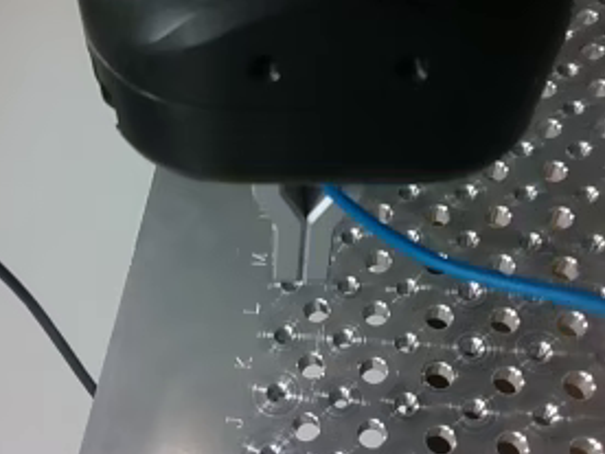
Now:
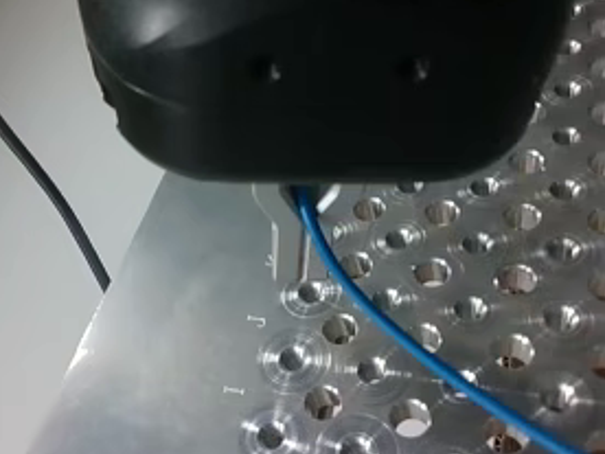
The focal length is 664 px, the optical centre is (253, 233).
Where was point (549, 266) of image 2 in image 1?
[463, 362]
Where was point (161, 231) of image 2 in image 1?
[135, 335]
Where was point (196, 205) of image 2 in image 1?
[163, 307]
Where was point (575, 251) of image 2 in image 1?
[481, 348]
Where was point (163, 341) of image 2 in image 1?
[156, 446]
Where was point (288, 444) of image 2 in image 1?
out of view
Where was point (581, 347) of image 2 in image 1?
[491, 434]
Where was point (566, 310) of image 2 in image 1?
[478, 401]
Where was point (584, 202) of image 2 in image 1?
[485, 303]
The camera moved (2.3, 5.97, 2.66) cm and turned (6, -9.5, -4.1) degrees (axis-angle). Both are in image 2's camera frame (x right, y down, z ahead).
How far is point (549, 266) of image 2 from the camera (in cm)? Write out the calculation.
Match in image 1: (463, 362)
Lens distortion: small
With the camera's turn undone = (463, 362) rotated by (-6, 9.5, 4.1) degrees = (587, 469)
Shift in y = 469 - 266 = 203 px
Pixels from centre = 469 - 233 = 236 px
Depth = (focal length · move down - pixels from centre · move ahead) / shift = (664 · 5.97 - 236 · 2.66) / 203 = (3964.08 - 627.76) / 203 = 3336.32 / 203 = 16.4 cm
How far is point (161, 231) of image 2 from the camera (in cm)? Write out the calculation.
Match in image 1: (135, 335)
Lens distortion: small
With the camera's turn undone = (135, 335) rotated by (-6, 9.5, 4.1) degrees = (236, 400)
Shift in y = 400 - 231 = 169 px
Pixels from centre = 400 - 233 = 167 px
Depth = (focal length · move down - pixels from centre · move ahead) / shift = (664 · 5.97 - 167 · 2.66) / 169 = (3964.08 - 444.22) / 169 = 3519.86 / 169 = 20.8 cm
